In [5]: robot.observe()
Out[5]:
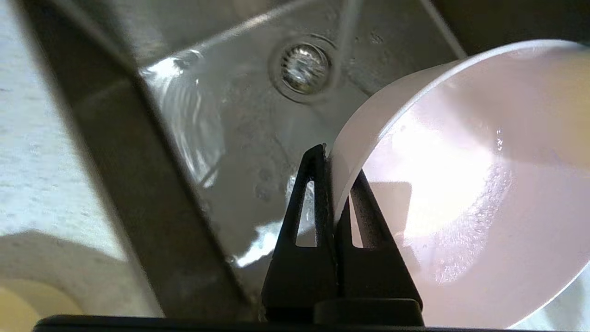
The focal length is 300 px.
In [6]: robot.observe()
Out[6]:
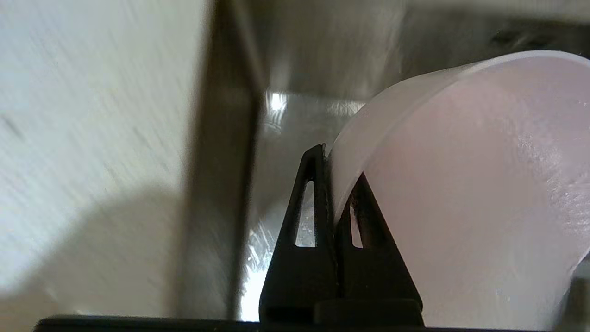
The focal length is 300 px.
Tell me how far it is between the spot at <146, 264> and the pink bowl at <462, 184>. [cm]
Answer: About 19.2 cm apart.
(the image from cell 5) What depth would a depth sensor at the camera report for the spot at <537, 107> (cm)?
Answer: Looks like 13.7 cm.
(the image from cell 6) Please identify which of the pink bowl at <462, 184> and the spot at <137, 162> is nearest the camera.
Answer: The pink bowl at <462, 184> is closer.
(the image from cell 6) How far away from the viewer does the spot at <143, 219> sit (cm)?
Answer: It's 19.2 cm away.
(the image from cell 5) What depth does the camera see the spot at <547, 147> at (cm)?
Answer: Looks like 14.8 cm.
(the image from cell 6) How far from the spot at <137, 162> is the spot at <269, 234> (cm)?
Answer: My estimate is 24.2 cm.
